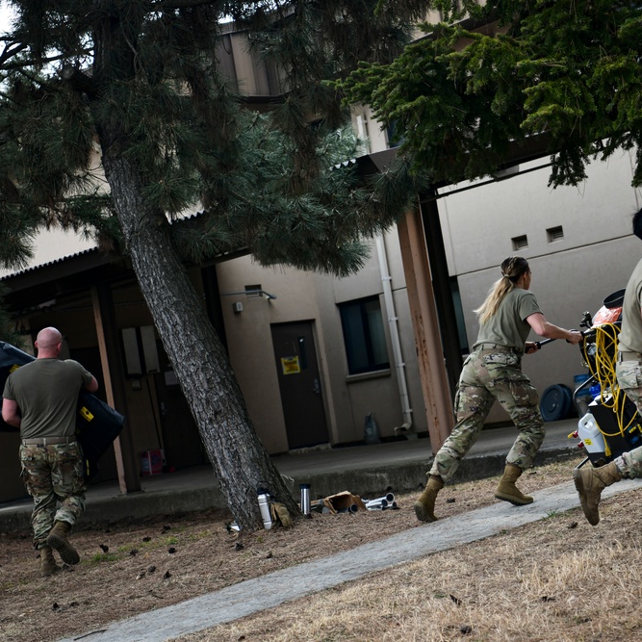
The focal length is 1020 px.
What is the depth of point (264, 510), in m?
8.80
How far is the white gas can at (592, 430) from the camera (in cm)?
743.8
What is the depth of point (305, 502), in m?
9.24
